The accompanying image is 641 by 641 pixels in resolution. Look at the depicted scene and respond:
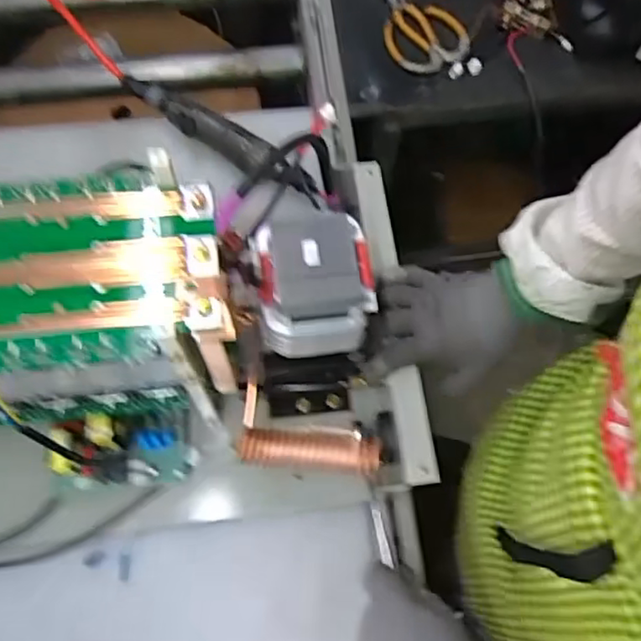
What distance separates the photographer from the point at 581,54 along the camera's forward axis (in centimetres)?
79.6

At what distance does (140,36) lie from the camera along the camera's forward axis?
1075 mm

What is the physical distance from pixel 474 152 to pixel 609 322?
34.86 inches

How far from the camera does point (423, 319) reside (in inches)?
21.43

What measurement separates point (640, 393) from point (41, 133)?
735mm

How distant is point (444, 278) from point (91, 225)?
0.30 m

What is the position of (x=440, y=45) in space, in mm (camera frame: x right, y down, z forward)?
(151, -347, 793)

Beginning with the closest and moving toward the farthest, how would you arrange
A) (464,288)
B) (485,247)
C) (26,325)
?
(26,325) < (464,288) < (485,247)

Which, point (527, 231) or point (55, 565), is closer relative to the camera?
point (527, 231)

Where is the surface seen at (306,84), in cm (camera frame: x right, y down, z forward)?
(-1.9, -31.8, 84.6)

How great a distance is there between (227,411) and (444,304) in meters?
0.23

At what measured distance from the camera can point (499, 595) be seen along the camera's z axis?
0.59 m

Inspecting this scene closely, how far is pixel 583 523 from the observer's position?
0.42 metres

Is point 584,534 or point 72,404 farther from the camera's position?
point 72,404

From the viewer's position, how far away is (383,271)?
1.879 feet

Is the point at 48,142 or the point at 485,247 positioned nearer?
the point at 48,142

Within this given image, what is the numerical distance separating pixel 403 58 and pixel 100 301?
1.813 feet

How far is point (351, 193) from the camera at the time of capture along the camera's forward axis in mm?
643

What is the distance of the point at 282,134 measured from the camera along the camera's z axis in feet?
2.60

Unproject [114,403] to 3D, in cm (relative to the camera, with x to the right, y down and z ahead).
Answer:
(-16.7, 6.7, 50.9)

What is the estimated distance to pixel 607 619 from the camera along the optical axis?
41.8 centimetres

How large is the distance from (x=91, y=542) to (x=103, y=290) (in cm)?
28.0

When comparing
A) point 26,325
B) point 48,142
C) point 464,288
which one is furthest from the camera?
point 48,142
